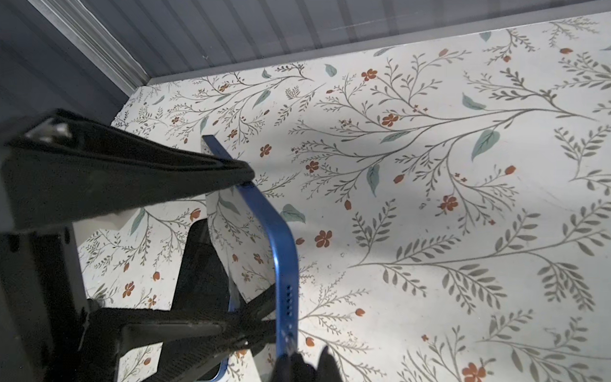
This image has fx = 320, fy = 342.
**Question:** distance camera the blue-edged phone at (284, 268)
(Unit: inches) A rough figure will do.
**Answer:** The camera is 4 inches from the blue-edged phone at (284, 268).

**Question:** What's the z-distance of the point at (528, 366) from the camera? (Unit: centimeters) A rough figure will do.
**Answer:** I'd say 19 centimeters.

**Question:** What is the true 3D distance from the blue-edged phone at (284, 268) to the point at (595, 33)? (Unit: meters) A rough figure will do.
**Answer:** That's roughly 0.35 meters.

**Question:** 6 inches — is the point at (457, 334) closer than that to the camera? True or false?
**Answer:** false

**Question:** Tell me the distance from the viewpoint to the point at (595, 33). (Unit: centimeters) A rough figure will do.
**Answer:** 28 centimeters.

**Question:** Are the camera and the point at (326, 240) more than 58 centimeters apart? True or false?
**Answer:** false

